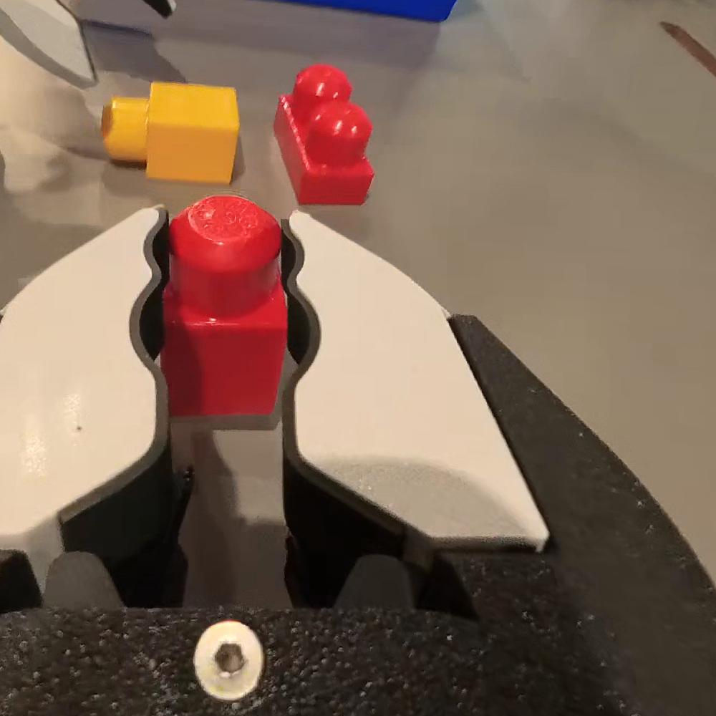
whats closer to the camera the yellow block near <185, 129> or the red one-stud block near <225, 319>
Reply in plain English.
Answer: The nearer to the camera, of the yellow block near <185, 129> and the red one-stud block near <225, 319>, is the red one-stud block.
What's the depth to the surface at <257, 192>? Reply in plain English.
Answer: From the viewpoint of this photo, the surface at <257, 192> is 9.9 inches away.
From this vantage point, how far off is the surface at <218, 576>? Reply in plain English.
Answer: The camera sees the surface at <218, 576> at a depth of 6.3 inches.
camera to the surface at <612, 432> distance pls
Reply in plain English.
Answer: The estimated depth of the surface at <612, 432> from the camera is 9.1 inches.
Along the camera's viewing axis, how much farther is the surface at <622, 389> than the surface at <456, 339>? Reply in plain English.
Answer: Taking the surface at <456, 339> as the reference, the surface at <622, 389> is farther away by 5.9 inches.
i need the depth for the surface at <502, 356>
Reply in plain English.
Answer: The estimated depth of the surface at <502, 356> from the camera is 3.7 inches.
